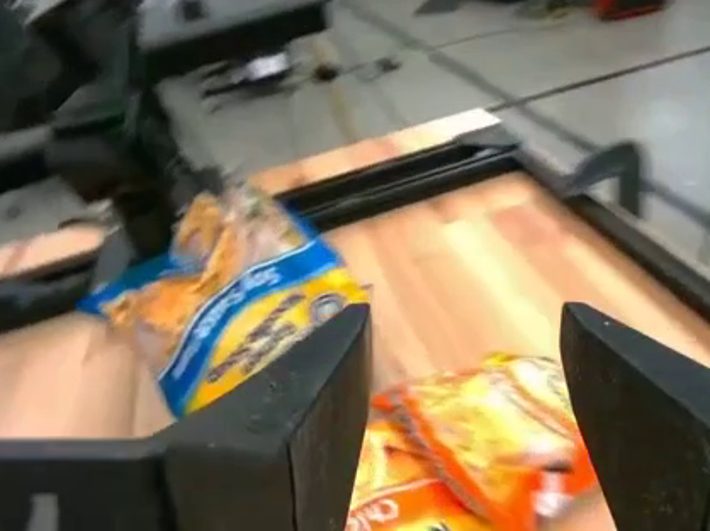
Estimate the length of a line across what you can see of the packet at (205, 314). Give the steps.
Actual size ≈ 11.6 cm
Endpoints: (149, 364), (305, 226)
Size in the image = √((305 − 149)² + (364 − 226)²) = 208 px
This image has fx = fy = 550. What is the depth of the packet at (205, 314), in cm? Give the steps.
Depth = focal length × actual size / size in the image = 550 × 11.6 / 208 = 30.7 cm
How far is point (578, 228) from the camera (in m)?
0.493
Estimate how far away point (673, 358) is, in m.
0.078
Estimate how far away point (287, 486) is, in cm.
6.0
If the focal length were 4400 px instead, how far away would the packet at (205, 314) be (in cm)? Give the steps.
Depth = focal length × actual size / size in the image = 4400 × 11.6 / 208 = 245.4 cm
